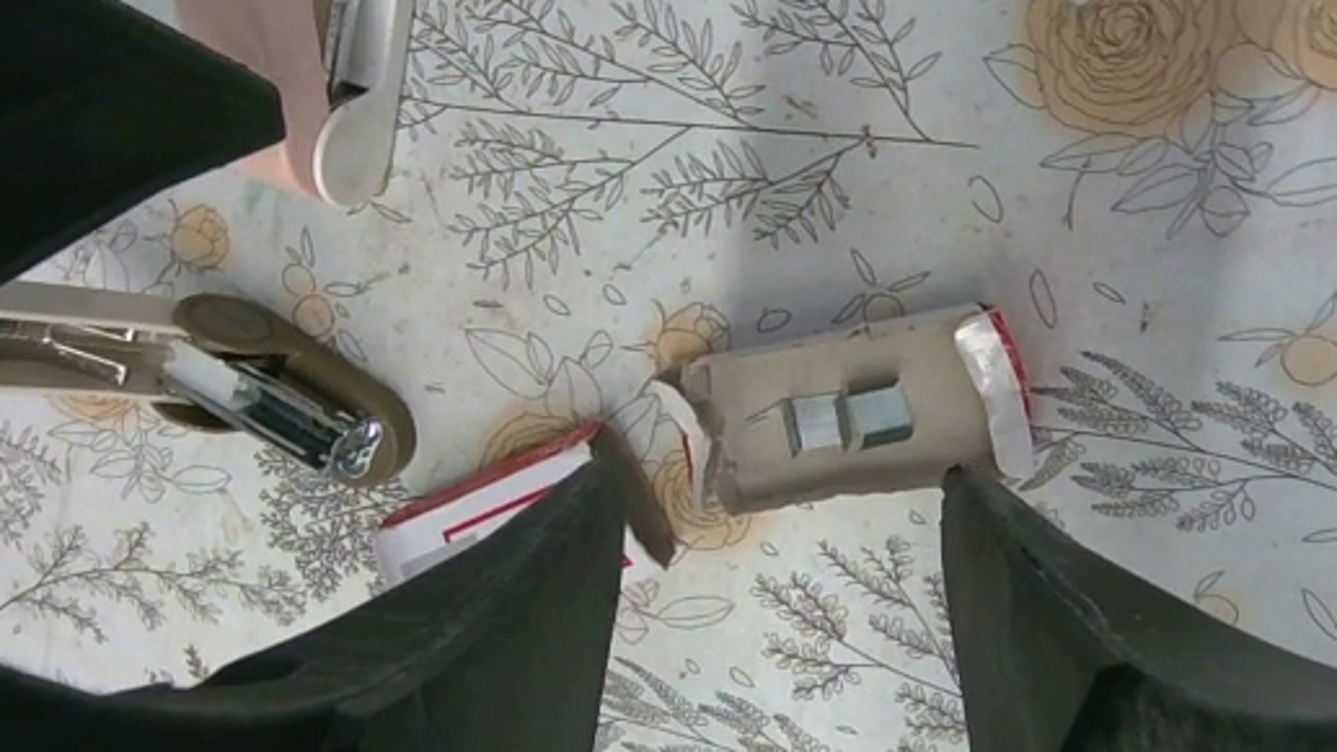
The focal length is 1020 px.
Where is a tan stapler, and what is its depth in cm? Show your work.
Location: (215, 360)
Edge pixels: (172, 420), (202, 295)
Apparent size = √((202 - 172)² + (420 - 295)²) = 129 px
Physical size ≈ 3.4 cm
Depth = focal length × physical size / apparent size = 1020 × 3.4 / 129 = 26.9 cm
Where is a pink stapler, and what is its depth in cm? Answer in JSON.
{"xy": [314, 11], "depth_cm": 21.8}
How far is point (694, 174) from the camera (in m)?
0.230
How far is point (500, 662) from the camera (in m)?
0.088
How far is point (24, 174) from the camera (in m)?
0.162
